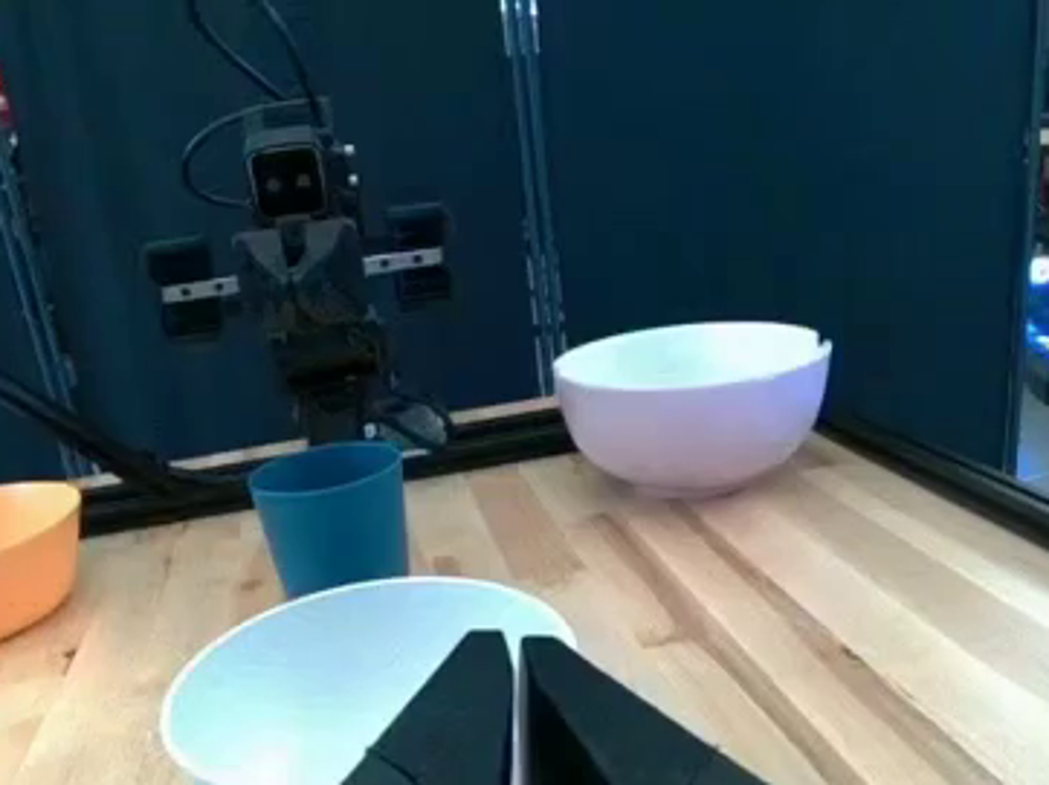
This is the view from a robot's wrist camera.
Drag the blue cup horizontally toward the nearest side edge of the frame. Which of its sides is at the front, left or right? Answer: Left.
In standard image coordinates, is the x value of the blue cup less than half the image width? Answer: Yes.
